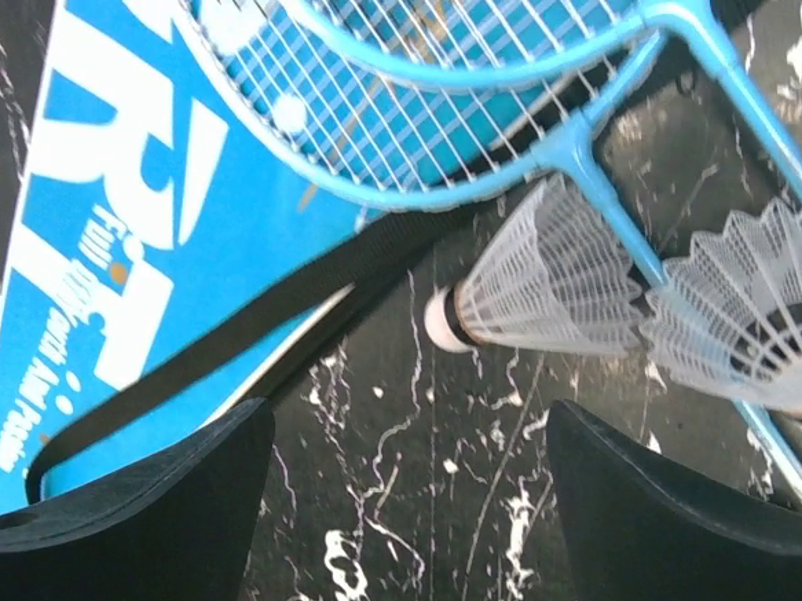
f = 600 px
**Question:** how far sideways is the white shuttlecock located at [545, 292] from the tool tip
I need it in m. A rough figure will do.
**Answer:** Right by 0.04 metres.

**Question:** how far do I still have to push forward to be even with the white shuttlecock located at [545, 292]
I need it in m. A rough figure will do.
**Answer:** 0.05 metres.

